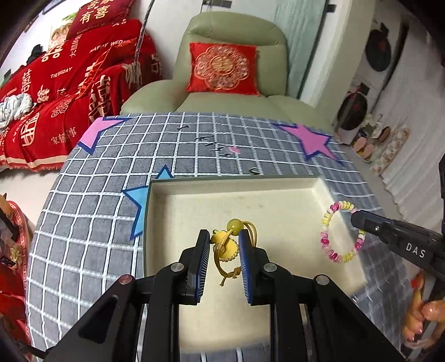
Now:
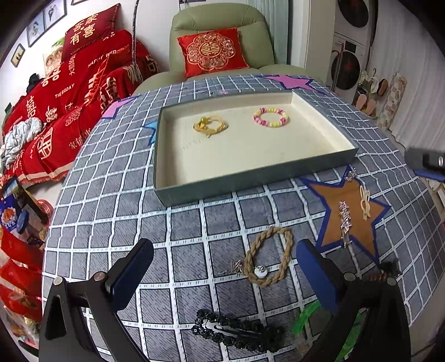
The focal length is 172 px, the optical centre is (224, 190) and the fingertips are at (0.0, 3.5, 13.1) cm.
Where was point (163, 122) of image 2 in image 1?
[152, 206]
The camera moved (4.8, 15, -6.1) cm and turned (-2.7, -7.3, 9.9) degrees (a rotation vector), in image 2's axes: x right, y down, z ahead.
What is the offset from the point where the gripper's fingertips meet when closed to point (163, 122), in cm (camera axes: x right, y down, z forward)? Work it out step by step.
In image 1: (152, 206)
Lens distortion: too large to triangulate
Depth ~ 28.4 cm
Right of the camera ~ -11.2 cm
Down from the camera ~ -12.4 cm
Offset = (right, down, depth) - fingertips = (-11.2, -12.4, 28.4) - (0.0, 3.5, 13.1) = (-11.2, -15.9, 15.3) cm
Is that point where the fingertips would close? no
